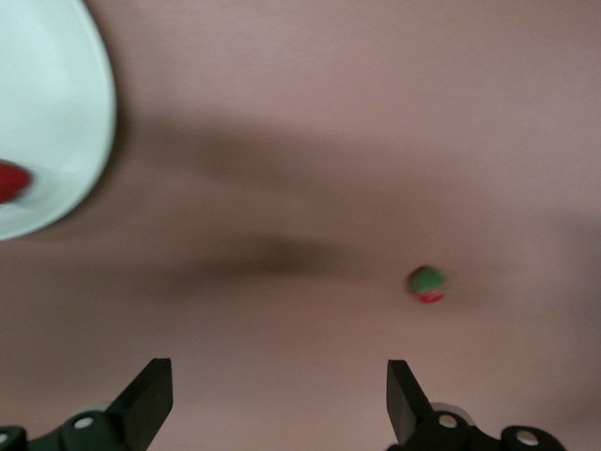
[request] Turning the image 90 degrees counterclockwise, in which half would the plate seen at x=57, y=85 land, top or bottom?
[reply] Bottom.
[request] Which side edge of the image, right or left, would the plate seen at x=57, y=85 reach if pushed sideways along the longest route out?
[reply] Right.
